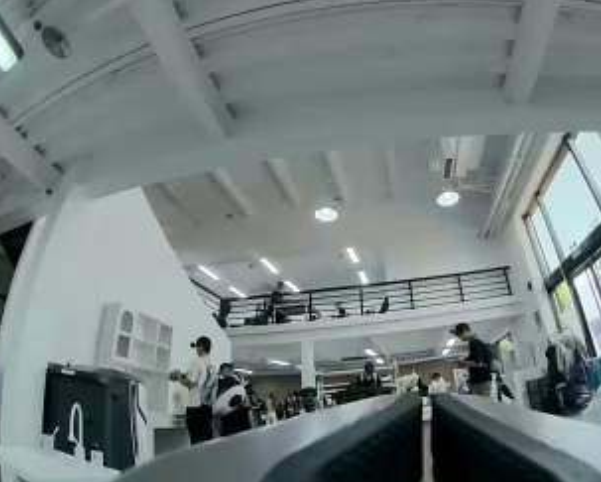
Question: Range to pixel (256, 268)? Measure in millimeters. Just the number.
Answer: 8208

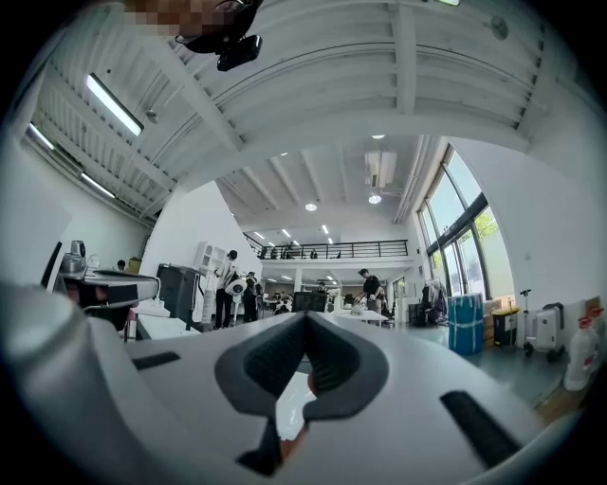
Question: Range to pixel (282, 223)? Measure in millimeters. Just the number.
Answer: 7922

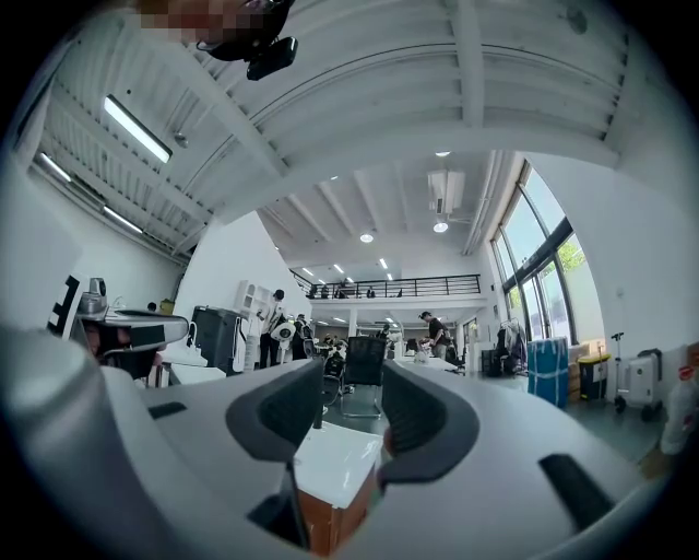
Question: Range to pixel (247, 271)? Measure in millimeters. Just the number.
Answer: 3460

